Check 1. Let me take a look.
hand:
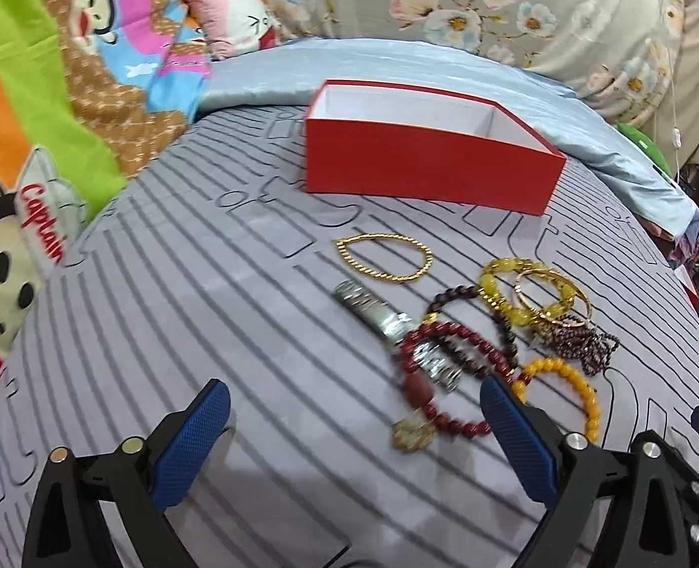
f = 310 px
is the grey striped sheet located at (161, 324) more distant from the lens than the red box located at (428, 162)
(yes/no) no
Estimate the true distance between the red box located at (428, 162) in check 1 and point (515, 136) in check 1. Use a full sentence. Going straight from the red box located at (428, 162) in check 1 to point (515, 136) in check 1 covers 16.6 centimetres.
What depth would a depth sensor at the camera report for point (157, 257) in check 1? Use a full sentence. The distance from the camera to point (157, 257) in check 1 is 19.5 centimetres.
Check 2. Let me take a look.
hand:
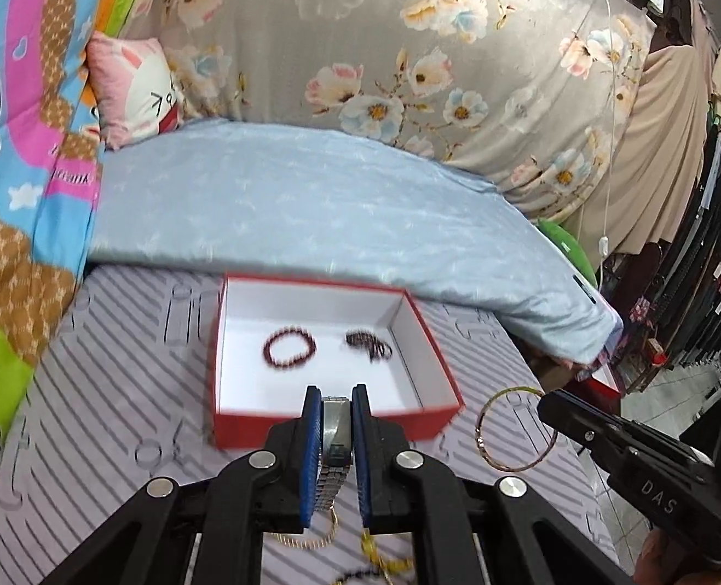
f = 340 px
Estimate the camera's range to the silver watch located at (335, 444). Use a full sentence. Relative to the camera, the silver watch located at (335, 444) sits at a depth of 10.2 centimetres.
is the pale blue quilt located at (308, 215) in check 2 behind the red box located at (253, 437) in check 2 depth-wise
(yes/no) yes
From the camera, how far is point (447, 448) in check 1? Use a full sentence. The camera sees point (447, 448) in check 1 at a depth of 12.3 centimetres.
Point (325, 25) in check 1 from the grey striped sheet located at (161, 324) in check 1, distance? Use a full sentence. The Euclidean distance from point (325, 25) in check 1 to the grey striped sheet located at (161, 324) in check 1 measures 122.2 centimetres.
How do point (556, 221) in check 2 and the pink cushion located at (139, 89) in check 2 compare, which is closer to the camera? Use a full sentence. Between point (556, 221) in check 2 and the pink cushion located at (139, 89) in check 2, the one closer to the camera is the pink cushion located at (139, 89) in check 2.
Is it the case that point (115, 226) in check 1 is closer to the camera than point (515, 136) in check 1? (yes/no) yes
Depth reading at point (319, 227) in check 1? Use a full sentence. From where the picture was taken, point (319, 227) in check 1 is about 22.1 centimetres away.
